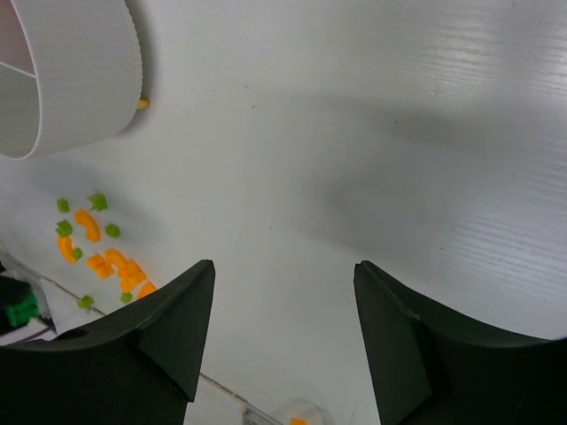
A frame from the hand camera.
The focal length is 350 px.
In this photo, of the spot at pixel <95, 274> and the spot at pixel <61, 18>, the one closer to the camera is the spot at pixel <61, 18>.
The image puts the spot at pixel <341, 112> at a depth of 8.6 inches.
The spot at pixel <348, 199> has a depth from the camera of 9.4 inches.
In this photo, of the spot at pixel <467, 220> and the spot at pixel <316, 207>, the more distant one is the spot at pixel <316, 207>.
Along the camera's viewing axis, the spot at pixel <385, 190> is 8.7 inches out.
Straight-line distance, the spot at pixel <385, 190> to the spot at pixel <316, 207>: 2.1 inches.
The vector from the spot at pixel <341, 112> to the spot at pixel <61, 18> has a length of 7.0 inches.
